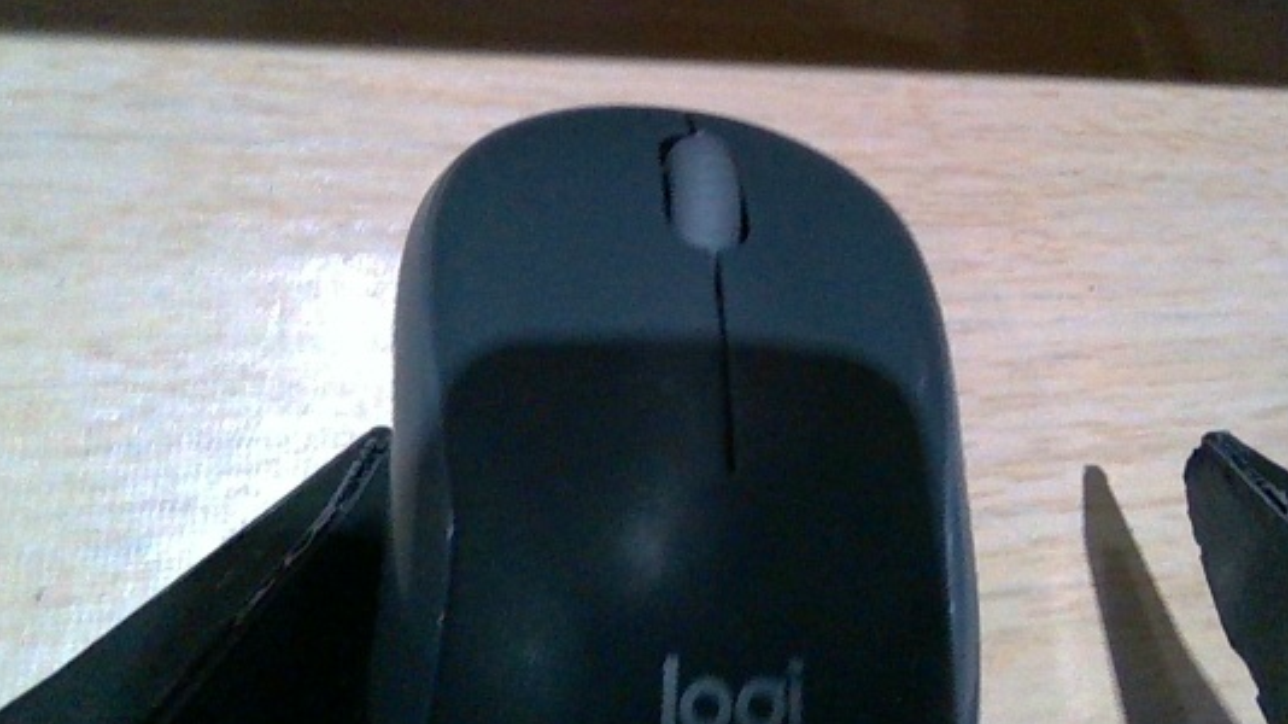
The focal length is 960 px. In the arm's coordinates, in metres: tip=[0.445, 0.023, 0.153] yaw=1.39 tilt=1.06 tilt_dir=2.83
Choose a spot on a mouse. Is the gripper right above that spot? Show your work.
Mouse: at (674, 510)
Going straight down, the gripper lands at: (785, 470)
Offset right in the picture ≈ -0.016 m
Offset up in the picture ≈ -0.010 m
Picture right, in the arm's axes = (cos(yaw), sin(yaw)) = (cos(1.39), sin(1.39)) = (0.180, 0.984)
Picture up, in the arm's axes = (-sin(yaw), cos(yaw)) = (-0.984, 0.180)
Move = offset right × picture right + offset up × picture up = -0.016 × (0.180, 0.984) + (-0.010) × (-0.984, 0.180) = (0.007, -0.018) m
Goal = tip + move = (0.445, 0.023) + (0.007, -0.018) = (0.452, 0.005) m
Distance to move = √(0.007² + (-0.018)²) = 0.019 m
Lined up (within 0.02 m)? 0.019 < 0.02, so yes
